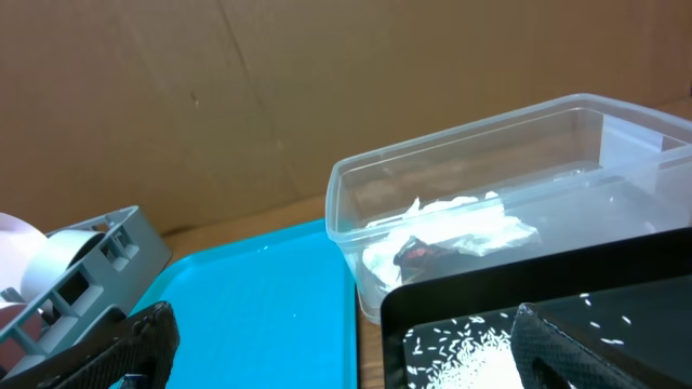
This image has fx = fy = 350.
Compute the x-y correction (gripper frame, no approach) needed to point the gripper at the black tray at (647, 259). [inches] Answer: right 9.4 inches, down 3.6 inches
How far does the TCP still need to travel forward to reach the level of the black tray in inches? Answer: 6.2 inches
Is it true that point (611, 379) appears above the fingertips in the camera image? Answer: no
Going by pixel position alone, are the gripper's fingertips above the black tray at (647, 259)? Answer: no
